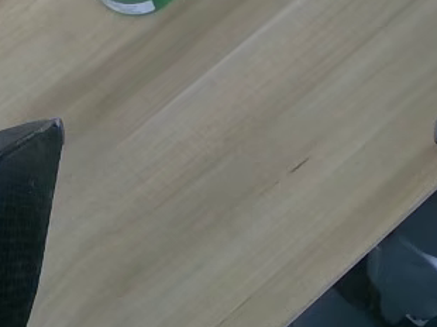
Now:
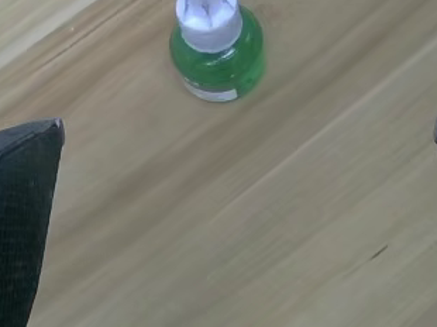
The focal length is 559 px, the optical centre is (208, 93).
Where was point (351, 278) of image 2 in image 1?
[271, 191]
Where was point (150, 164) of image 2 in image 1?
[63, 81]
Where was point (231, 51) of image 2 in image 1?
out of view
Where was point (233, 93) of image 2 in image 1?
[150, 5]
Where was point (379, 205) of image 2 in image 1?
[301, 117]
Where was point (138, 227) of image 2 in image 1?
hidden
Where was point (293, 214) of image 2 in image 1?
[214, 130]
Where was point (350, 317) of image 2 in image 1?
[269, 230]
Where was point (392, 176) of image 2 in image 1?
[315, 88]
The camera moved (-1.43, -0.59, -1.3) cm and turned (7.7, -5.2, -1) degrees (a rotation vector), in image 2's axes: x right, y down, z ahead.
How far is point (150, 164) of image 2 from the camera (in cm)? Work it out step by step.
Same point in image 1: (63, 81)
Lens distortion: small
Without the rotation = (63, 81) rotated by (-7.7, 5.2, 1) degrees = (115, 154)
Shift in x = 115 - 150 = -35 px
Pixels from centre = 115 - 208 = -93 px
Depth = (focal length * move right - pixels from centre * move ahead) / shift = (559 * (-1.43) - (-93) * (-1.3)) / (-35) = (-799.37 - 120.9) / (-35) = -920.27 / (-35) = 26.3 cm
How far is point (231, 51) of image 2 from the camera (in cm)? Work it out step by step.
Same point in image 1: out of view, so can't triangulate
Estimated depth ~ 23.5 cm
